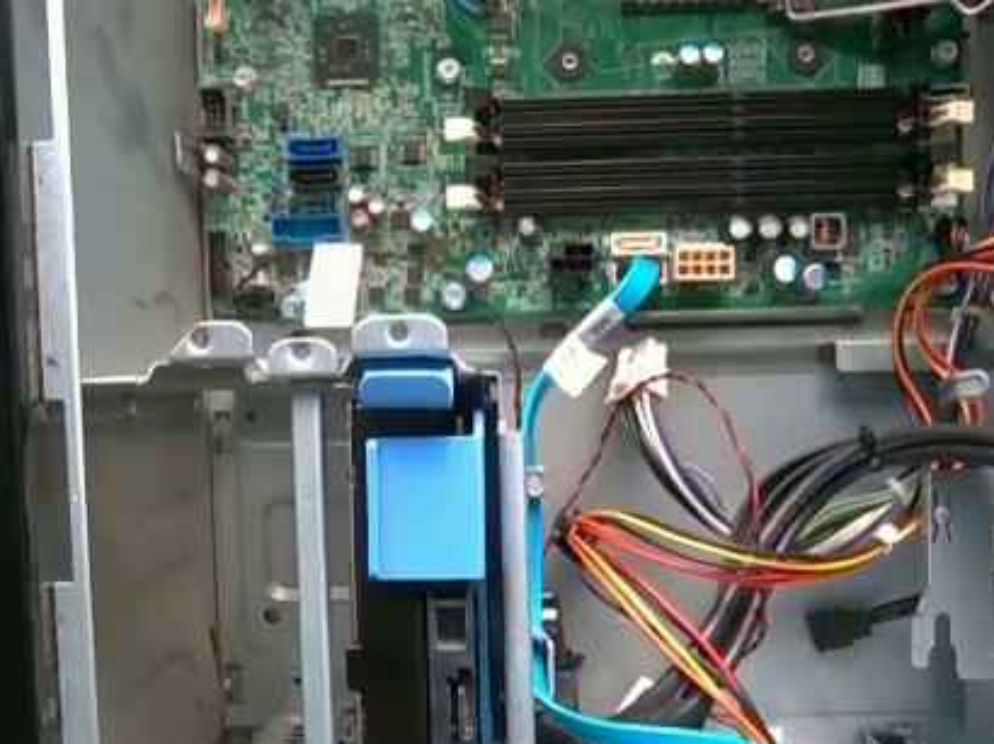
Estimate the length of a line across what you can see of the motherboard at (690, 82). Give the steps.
Real span ≈ 24.2 cm
Opposite edges: (202, 82), (963, 82)
Apparent span = 963 - 202 = 761 px
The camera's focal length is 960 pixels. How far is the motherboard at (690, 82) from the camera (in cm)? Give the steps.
Depth = focal length × real span / apparent span = 960 × 24.2 / 761 = 30.5 cm
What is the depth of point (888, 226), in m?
0.30
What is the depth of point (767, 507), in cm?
27.8
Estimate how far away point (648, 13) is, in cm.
30.2
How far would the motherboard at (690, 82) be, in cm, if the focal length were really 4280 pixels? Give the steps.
Depth = focal length × real span / apparent span = 4280 × 24.2 / 761 = 136.1 cm
